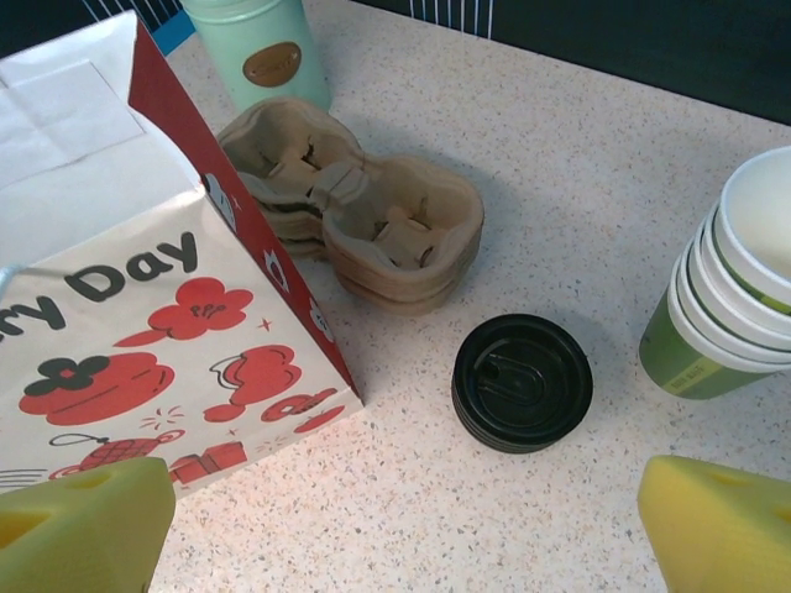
(1) The glossy round black lid: how wide? Round it. Reply in plain English.
Solution: The real-world width of the glossy round black lid is close to 9 cm.
(2) Estimate how far from the lens the bag is. Round it. Reply in plain English.
Solution: From where the picture was taken, the bag is about 20 cm away.
